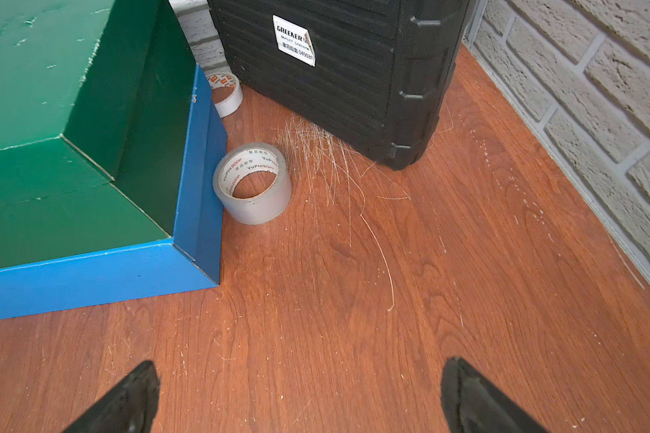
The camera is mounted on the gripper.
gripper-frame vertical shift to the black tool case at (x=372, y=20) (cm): 11.7 up
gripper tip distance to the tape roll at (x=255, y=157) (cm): 34.2
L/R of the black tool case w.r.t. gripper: right
